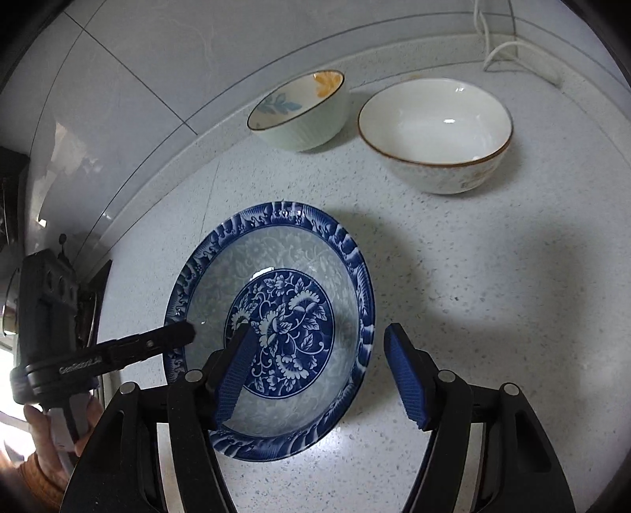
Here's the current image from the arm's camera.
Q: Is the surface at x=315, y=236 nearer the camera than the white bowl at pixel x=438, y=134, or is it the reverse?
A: The surface at x=315, y=236.
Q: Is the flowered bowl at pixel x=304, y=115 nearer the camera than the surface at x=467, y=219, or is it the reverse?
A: The surface at x=467, y=219.
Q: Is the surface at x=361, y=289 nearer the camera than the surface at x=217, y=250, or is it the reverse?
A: The surface at x=361, y=289.
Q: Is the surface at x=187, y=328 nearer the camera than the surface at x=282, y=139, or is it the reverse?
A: The surface at x=187, y=328.
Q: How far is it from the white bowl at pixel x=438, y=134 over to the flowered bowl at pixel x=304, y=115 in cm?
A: 12.5 cm.
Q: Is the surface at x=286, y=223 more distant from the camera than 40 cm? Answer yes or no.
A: No.
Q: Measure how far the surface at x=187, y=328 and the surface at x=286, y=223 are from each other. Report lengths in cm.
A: 11.2 cm.
